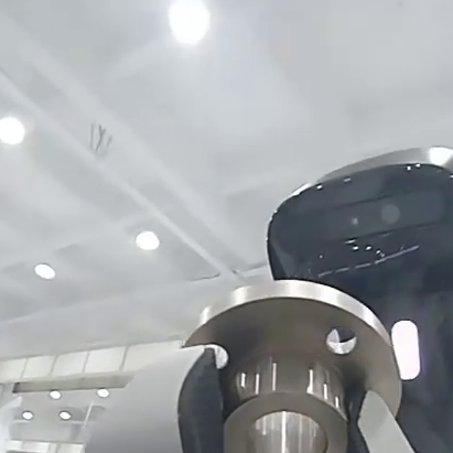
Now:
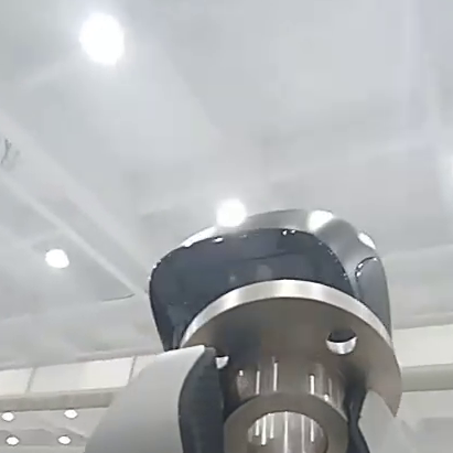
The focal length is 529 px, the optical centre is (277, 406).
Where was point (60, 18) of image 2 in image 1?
[149, 1]
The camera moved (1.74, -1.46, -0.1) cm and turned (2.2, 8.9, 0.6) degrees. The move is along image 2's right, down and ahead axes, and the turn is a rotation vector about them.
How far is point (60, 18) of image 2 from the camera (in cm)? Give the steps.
Same point in image 1: (149, 1)
Lens distortion: too large to triangulate
Estimated depth ≈ 291.7 cm
